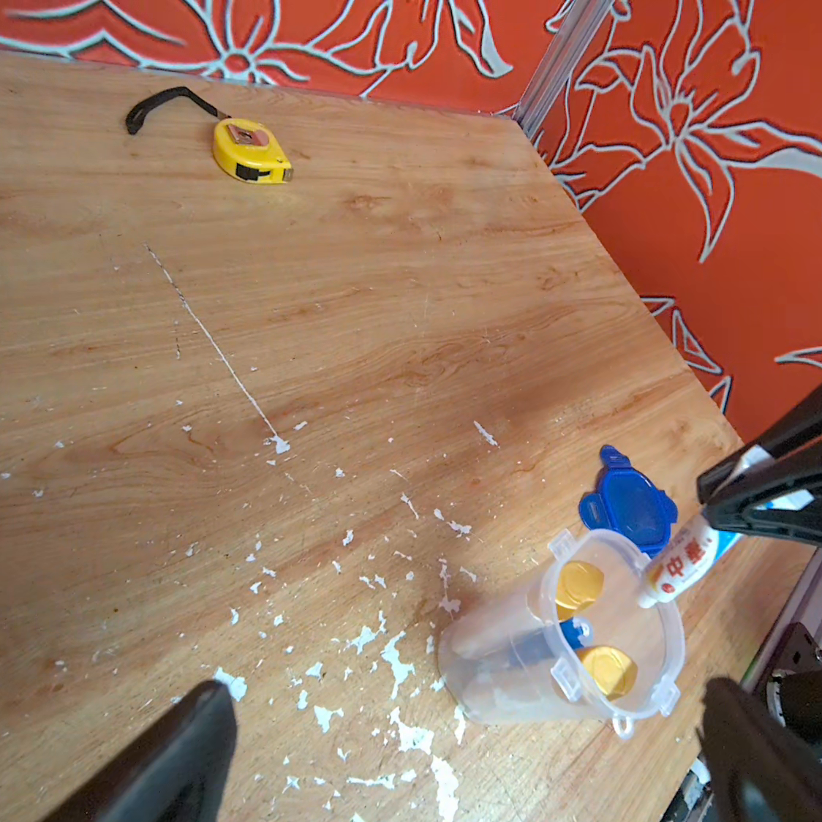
- Give the depth of the yellow bottle cap seen at (607, 662) relative to the camera. Give it in mm. Digits only.
= 245
- Suppose you drive the end effector forward by 500 mm. Would you still come up short of the blue lid seen at (627, 507)?
= Nope.
- Find the left/right offset of the blue lid seen at (627, 507) relative to the tips of the gripper. Give it in mm. Digits only. Positive means right.
= +154
- How far is the yellow bottle cap seen at (607, 662) displaced sideways from the gripper fingers? Give it in mm. Digits only. Count right as positive.
= +70
